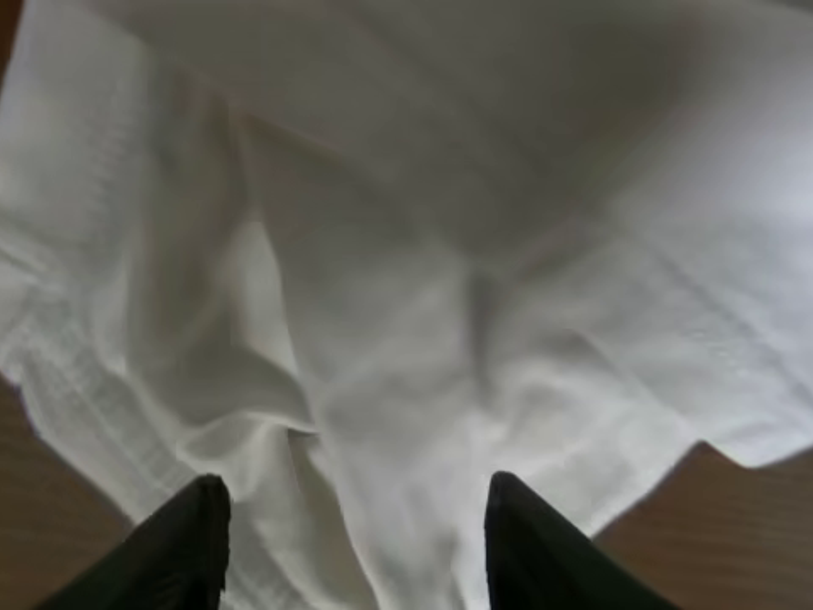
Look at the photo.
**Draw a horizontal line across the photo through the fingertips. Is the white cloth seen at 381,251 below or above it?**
Above

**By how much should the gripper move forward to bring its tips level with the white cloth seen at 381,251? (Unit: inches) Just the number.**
1.4

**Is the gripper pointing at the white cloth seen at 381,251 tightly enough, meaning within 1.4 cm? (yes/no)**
No

